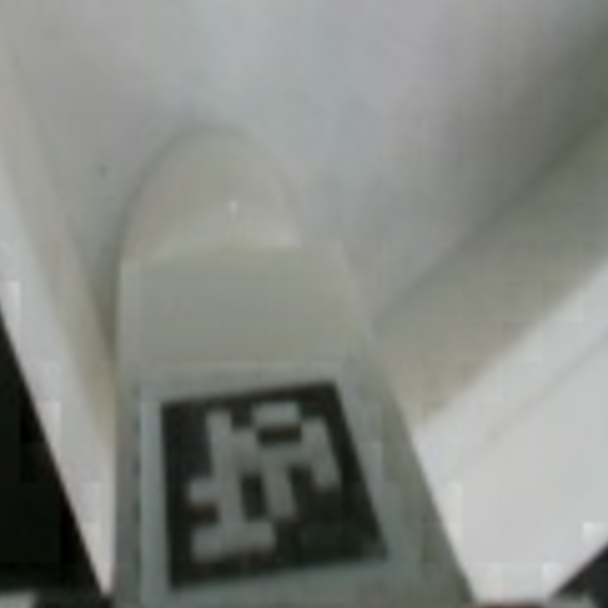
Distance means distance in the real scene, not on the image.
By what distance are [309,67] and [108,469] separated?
0.171 ft

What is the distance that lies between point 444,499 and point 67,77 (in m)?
0.073

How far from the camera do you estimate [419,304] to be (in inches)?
5.73

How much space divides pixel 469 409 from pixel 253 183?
0.130 feet

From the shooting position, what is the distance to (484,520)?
13.3 centimetres

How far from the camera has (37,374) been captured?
10.9cm

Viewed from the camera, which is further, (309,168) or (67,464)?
(309,168)

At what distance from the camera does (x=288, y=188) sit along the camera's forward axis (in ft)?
0.458

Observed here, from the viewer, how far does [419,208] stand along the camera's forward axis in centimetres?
14.7

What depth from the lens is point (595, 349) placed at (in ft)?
0.431

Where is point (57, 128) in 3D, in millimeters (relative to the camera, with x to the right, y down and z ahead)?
(-41, -17, 129)

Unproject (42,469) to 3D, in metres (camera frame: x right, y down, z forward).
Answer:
(-0.048, 0.017, 0.144)

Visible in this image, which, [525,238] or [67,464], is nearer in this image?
[67,464]

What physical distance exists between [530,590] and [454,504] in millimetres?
17

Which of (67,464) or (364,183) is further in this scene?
(364,183)

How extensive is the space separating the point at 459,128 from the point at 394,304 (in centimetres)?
2.1

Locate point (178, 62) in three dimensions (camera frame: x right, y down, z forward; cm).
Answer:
(-2.1, -2.3, 13.2)

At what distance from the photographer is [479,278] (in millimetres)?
141

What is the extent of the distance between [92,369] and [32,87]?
2.9 centimetres

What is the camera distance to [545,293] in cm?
13.1

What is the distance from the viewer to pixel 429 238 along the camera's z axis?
0.487ft
